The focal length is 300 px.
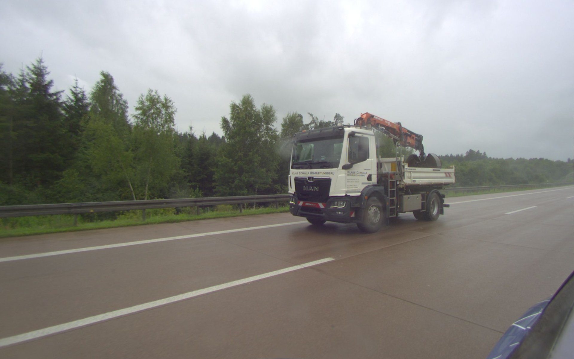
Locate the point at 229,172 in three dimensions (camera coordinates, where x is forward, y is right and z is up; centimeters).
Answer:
(2971, -539, 36)

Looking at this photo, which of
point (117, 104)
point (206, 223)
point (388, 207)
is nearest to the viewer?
point (388, 207)

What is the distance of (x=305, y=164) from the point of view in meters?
8.97

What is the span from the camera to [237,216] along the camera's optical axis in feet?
39.1

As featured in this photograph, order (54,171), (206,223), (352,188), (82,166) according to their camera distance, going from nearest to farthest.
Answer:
(352,188), (206,223), (54,171), (82,166)

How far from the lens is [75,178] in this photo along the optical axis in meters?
22.7

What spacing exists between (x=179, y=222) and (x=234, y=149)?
73.1ft

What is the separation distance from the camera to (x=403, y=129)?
11.1 m

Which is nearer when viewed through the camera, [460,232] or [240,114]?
[460,232]

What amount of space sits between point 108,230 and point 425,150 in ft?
40.3

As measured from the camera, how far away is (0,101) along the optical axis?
24.3 m

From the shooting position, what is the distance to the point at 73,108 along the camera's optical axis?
119 feet

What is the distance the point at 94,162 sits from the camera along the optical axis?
73.5 feet

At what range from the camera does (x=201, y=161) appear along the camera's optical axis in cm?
3518

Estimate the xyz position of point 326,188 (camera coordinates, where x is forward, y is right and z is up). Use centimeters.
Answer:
(845, 123, -34)

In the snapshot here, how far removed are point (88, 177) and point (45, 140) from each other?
4.01 m

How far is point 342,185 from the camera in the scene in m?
8.03

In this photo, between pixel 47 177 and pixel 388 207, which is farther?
pixel 47 177

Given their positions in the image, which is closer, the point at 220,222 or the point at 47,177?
the point at 220,222

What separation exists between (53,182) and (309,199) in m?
24.4

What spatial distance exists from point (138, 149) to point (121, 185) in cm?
333

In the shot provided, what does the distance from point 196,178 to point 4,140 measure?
673 inches

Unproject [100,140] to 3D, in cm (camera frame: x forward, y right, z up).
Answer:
(2218, -1369, 253)
